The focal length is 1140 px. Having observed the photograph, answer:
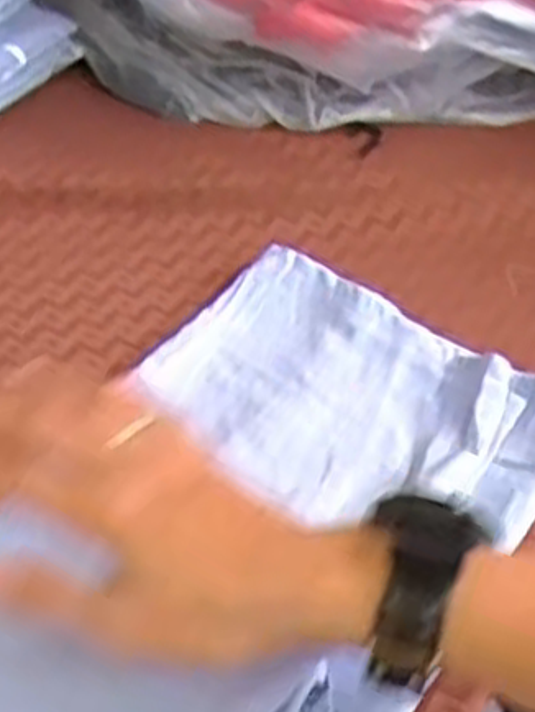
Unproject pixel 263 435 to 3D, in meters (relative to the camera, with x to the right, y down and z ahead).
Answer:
(-0.001, 0.040, 0.582)

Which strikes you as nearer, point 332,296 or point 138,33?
point 332,296

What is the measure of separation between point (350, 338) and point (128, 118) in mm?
241

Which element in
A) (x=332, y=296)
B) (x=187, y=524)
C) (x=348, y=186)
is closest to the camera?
(x=187, y=524)

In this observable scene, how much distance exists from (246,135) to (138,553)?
387mm

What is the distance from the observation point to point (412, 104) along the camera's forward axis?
73.1 centimetres

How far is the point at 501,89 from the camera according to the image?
2.468 feet

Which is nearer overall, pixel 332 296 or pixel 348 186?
pixel 332 296

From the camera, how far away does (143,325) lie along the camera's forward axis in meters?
0.648

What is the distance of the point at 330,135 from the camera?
2.411 feet

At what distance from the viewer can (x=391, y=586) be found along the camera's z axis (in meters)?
0.397

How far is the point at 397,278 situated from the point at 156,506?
11.51 inches

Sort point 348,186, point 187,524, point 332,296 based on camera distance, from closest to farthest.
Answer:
point 187,524 → point 332,296 → point 348,186

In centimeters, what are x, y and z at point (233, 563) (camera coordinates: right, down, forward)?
(-1.1, 7.4, 42.0)

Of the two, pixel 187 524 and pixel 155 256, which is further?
pixel 155 256

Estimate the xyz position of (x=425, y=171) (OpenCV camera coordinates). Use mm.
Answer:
(102, -119, 722)

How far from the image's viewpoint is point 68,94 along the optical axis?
77.0 centimetres

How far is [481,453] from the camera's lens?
56.5cm

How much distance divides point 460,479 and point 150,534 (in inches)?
7.33

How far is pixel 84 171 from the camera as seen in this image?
2.341 ft

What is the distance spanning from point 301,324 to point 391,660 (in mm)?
266

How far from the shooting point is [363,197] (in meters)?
0.710

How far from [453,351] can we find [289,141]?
0.202 meters
